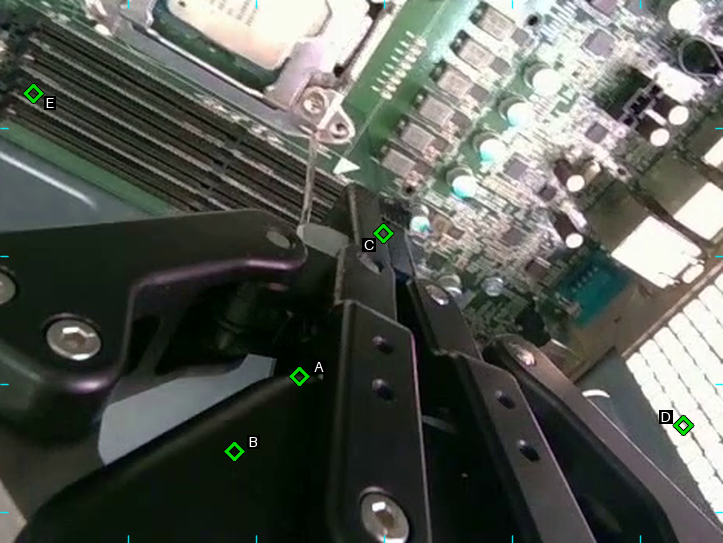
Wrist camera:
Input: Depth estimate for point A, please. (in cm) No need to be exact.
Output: 9 centimetres
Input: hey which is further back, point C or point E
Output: Point E
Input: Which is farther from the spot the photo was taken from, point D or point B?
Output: Point D
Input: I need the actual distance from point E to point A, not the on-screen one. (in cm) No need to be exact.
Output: 16 centimetres
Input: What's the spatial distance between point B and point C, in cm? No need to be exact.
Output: 8 centimetres
